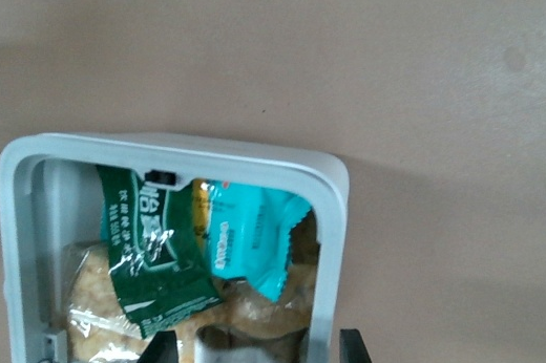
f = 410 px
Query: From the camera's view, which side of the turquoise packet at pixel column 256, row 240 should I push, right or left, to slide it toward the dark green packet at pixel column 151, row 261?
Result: right
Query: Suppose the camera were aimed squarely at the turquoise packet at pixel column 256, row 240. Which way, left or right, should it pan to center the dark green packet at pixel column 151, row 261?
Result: left
